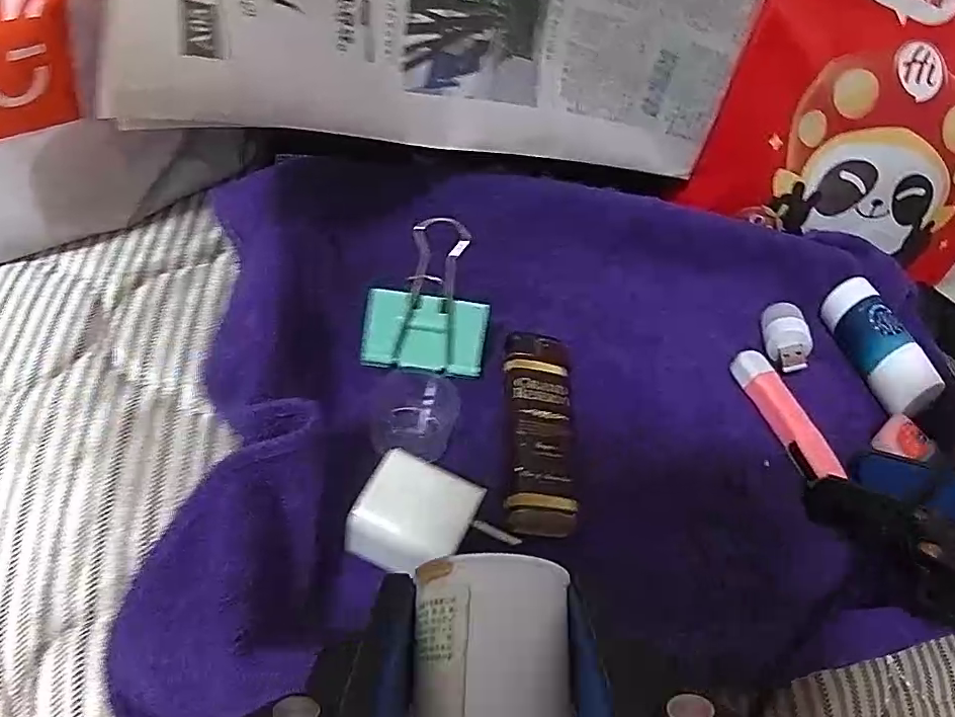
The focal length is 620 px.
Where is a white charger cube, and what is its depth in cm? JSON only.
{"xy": [412, 511], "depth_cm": 16.1}
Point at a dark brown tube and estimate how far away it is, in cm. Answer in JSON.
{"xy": [540, 434], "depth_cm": 20.5}
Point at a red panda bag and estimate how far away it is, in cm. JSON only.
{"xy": [904, 56], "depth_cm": 21.8}
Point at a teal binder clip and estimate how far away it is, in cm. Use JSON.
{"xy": [425, 330], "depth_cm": 21.7}
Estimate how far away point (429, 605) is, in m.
0.103
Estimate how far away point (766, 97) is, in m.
0.247
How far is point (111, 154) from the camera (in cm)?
19.5
